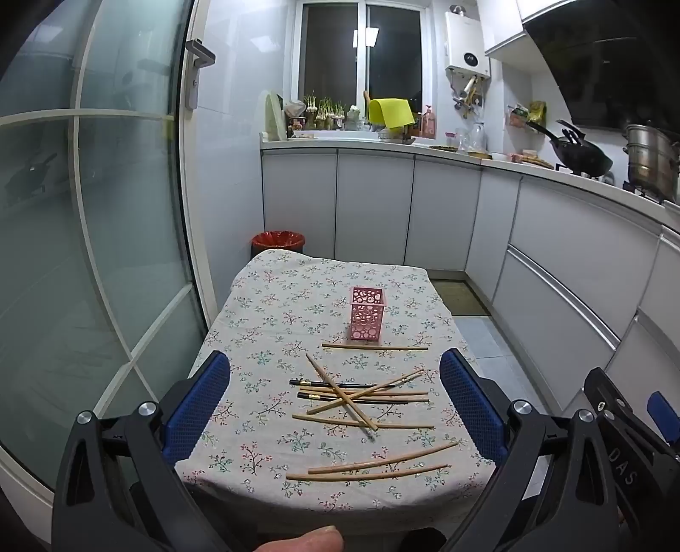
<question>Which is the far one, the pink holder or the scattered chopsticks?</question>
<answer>The pink holder.</answer>
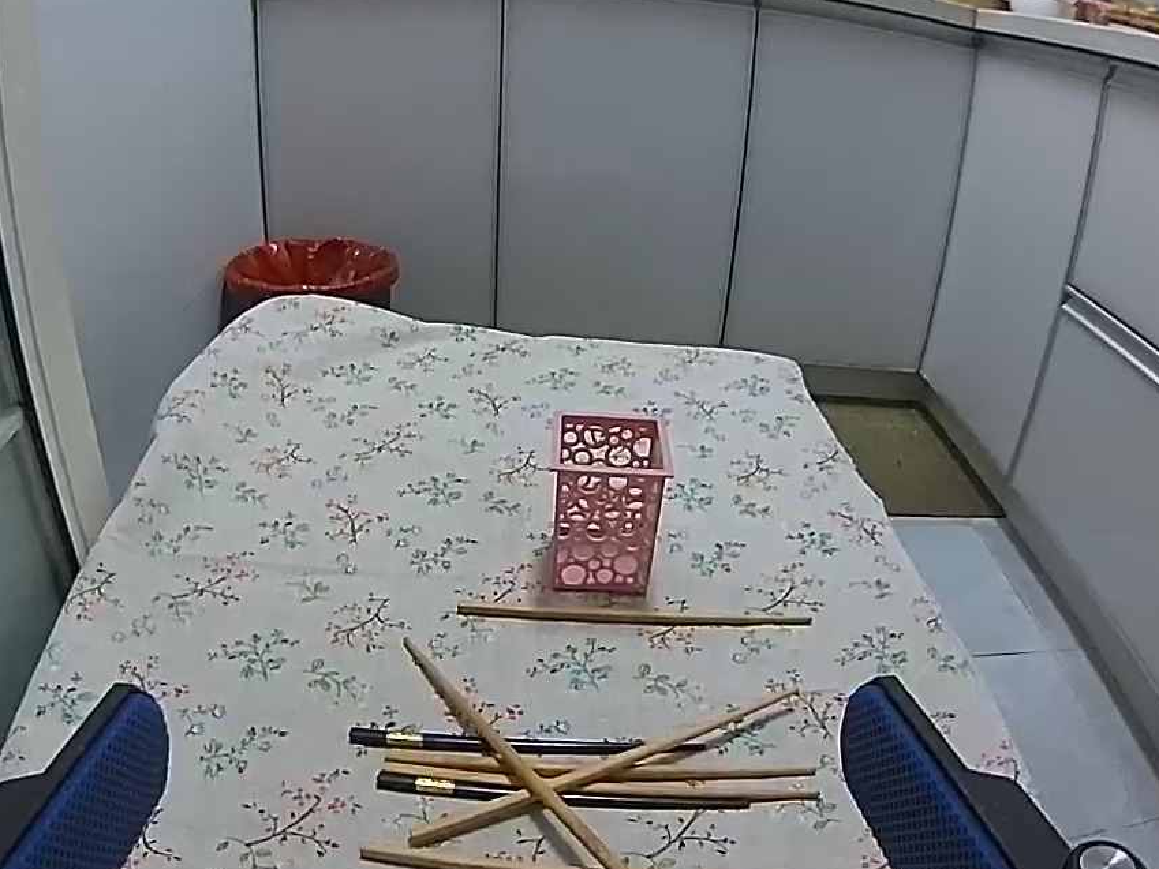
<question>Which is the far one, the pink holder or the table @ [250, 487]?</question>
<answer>The table.</answer>
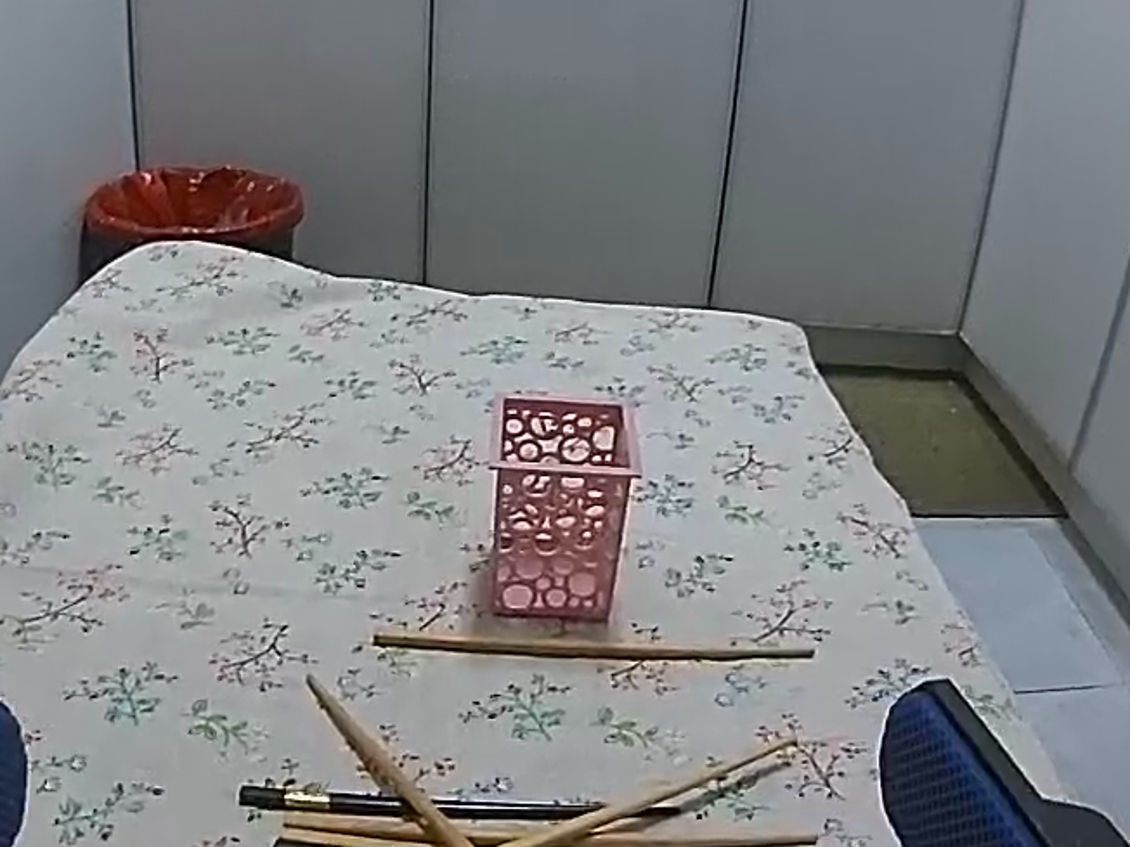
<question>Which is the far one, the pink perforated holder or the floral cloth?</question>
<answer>The floral cloth.</answer>
